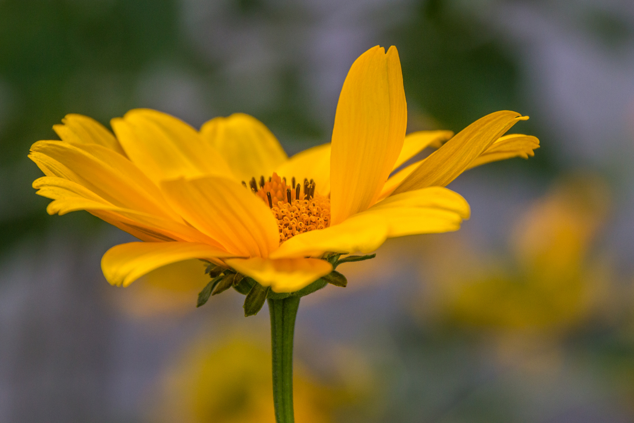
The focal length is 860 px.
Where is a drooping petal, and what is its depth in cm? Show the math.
Pixel: (119, 214)
Edges: (33, 185), (219, 246)
Span in the image = √((219 − 33)² + (246 − 185)²) = 196 px
Physical span ≈ 2.5 cm
Depth = focal length × physical span / span in the image = 860 × 2.5 / 196 = 11.0 cm
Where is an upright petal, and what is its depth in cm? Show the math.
Pixel: (367, 132)
Edges: (344, 219), (383, 49)
Span in the image = √((383 − 344)² + (219 − 49)²) = 174 px
Physical span ≈ 2.2 cm
Depth = focal length × physical span / span in the image = 860 × 2.2 / 174 = 10.9 cm
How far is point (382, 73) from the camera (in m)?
0.109
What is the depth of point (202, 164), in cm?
14.6
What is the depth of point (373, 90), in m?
0.108
